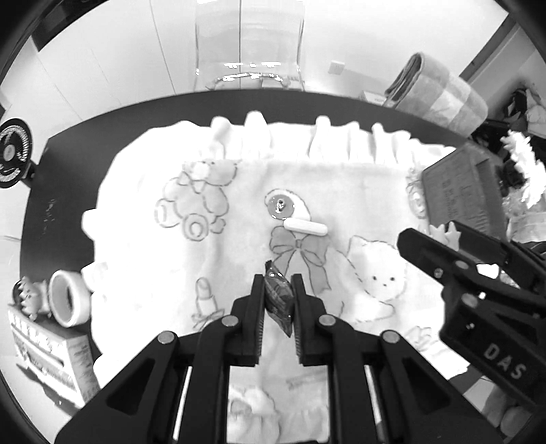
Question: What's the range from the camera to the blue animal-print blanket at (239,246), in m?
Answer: roughly 0.284 m

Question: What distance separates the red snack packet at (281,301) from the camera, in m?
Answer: roughly 0.098 m

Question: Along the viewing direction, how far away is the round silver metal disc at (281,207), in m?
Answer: roughly 0.303 m

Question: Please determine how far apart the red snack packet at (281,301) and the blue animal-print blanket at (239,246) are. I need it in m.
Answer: roughly 0.194 m

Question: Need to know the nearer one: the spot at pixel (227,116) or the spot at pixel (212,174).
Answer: the spot at pixel (212,174)

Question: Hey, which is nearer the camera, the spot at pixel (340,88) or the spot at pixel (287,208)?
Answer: the spot at pixel (287,208)

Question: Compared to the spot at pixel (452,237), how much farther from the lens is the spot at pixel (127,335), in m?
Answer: roughly 0.109 m

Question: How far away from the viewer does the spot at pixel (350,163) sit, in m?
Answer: roughly 0.336 m

